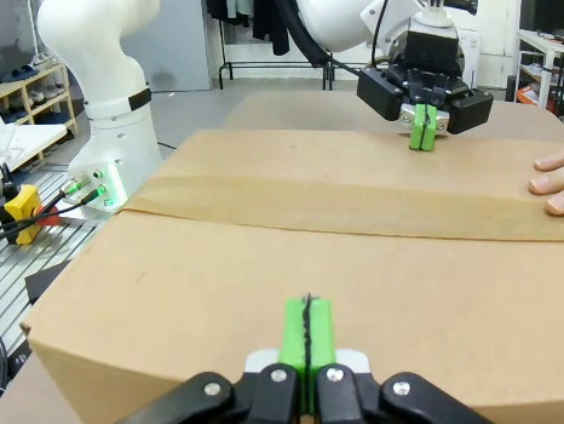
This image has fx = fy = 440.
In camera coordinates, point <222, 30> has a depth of 375.4 cm.
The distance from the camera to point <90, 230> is 69.3 cm.
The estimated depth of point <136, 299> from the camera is 18.9 cm.
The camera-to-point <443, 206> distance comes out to 24.9 cm.
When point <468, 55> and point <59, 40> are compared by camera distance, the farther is point <468, 55>.
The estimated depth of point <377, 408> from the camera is 10.4 cm.
